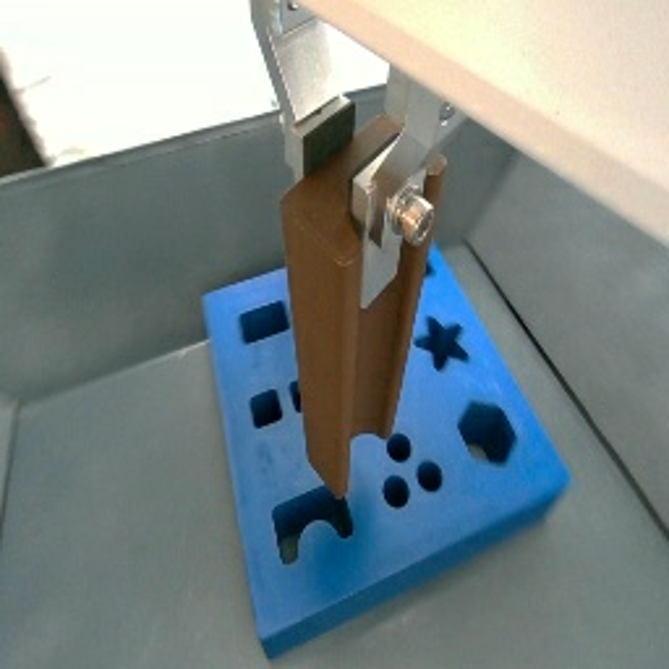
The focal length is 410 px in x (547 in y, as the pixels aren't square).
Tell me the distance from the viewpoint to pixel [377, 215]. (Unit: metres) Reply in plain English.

The z-distance from the camera to pixel [377, 215] is 0.12 m.

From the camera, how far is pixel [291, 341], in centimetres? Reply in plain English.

The distance between the lens and pixel [291, 341] is 35 cm.

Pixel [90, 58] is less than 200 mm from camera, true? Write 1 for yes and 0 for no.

0

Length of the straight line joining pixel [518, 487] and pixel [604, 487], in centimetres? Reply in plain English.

Pixel [518, 487] and pixel [604, 487] sit about 11 cm from each other.

